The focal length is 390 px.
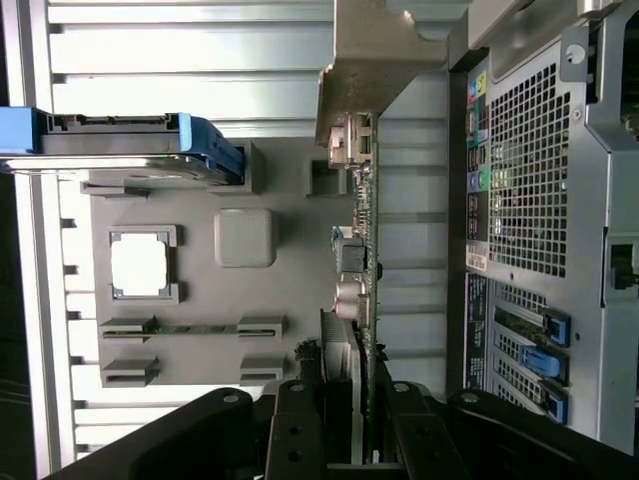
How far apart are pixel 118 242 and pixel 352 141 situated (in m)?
0.26

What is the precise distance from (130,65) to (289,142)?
0.15 m

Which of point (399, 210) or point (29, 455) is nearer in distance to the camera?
point (399, 210)

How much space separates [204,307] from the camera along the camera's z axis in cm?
33.3

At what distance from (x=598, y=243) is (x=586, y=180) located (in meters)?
0.03

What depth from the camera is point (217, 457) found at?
0.10 m

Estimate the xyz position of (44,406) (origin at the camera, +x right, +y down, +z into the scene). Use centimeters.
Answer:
(-24.3, 14.3, 34.5)

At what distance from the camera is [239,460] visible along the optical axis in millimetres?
99

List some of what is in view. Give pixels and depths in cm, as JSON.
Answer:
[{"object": "gpu", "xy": [353, 256], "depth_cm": 13.1}]

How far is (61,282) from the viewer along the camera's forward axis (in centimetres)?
33.7

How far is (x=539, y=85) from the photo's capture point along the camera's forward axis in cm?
21.7

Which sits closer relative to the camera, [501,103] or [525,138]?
[525,138]

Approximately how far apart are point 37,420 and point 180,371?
0.14 meters

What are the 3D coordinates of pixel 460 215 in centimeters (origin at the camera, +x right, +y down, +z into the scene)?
(11.6, -2.4, 32.0)

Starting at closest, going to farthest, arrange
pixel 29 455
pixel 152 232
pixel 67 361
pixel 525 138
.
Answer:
pixel 525 138
pixel 152 232
pixel 67 361
pixel 29 455

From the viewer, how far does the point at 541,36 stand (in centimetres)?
21.5

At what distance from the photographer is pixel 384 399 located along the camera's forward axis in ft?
0.36

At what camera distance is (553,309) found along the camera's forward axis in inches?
8.14
